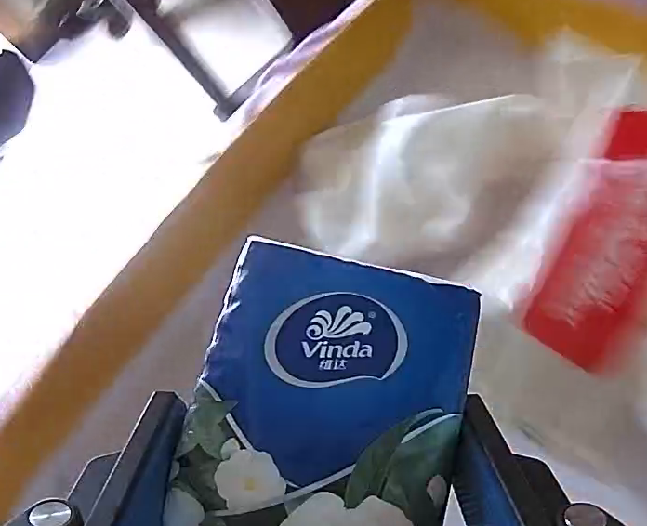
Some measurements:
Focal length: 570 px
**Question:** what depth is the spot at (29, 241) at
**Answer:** around 181.2 centimetres

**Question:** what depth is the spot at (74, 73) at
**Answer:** around 226.2 centimetres

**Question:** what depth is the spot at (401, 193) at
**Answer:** around 17.4 centimetres

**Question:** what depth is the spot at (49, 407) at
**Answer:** around 20.0 centimetres

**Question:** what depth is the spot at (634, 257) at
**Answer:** around 12.9 centimetres

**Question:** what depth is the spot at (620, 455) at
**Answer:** around 13.2 centimetres

